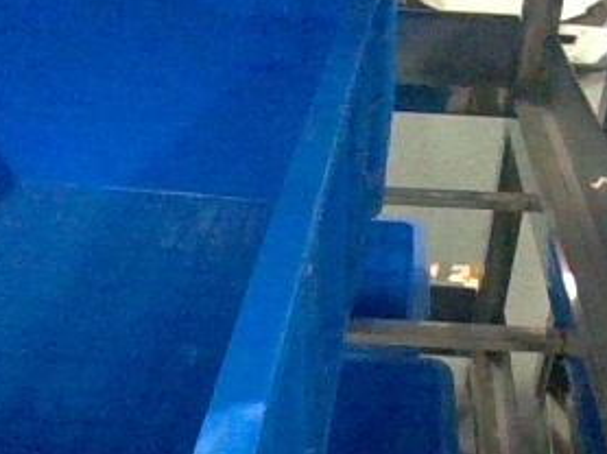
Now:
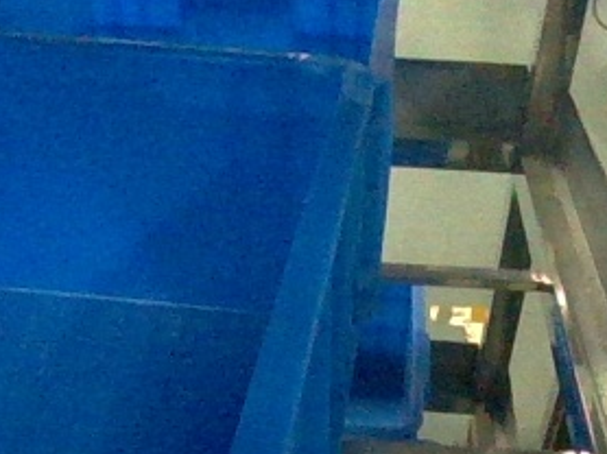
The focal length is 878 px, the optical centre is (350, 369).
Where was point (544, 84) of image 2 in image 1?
[534, 31]
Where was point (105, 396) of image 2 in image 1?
[147, 266]
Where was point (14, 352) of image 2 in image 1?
[65, 233]
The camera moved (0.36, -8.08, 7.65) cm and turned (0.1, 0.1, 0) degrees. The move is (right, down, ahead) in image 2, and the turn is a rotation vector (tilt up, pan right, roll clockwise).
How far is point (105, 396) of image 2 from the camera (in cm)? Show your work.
In image 1: (147, 266)
Lens distortion: small
With the camera's turn undone = (147, 266) rotated by (-0.1, -0.1, 0) degrees = (145, 268)
Parallax in y = 268 − 396 = -128 px
Pixels from centre = 268 − 369 = -101 px
Depth = (focal length × move down − pixels from centre × move ahead) / parallax = (878 × (-8.08) − (-101) × 7.65) / (-128) = (-7094.24 − (-772.65)) / (-128) = -6321.59 / (-128) = 49.4 cm
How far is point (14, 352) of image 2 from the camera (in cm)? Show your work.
In image 1: (65, 233)
Lens distortion: small
With the camera's turn undone = (65, 233) rotated by (-0.1, -0.1, 0) degrees = (63, 234)
Parallax in y = 234 − 352 = -118 px
Pixels from centre = 234 − 369 = -135 px
Depth = (focal length × move down − pixels from centre × move ahead) / parallax = (878 × (-8.08) − (-135) × 7.65) / (-118) = (-7094.24 − (-1032.75)) / (-118) = -6061.49 / (-118) = 51.4 cm
